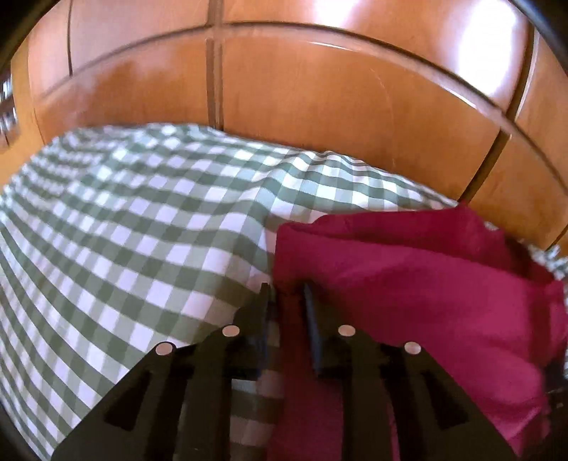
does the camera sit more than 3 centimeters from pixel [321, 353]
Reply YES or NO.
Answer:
YES
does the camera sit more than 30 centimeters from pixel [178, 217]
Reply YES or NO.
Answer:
NO
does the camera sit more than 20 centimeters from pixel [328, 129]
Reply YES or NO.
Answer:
YES
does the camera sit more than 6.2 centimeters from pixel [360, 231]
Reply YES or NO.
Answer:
YES
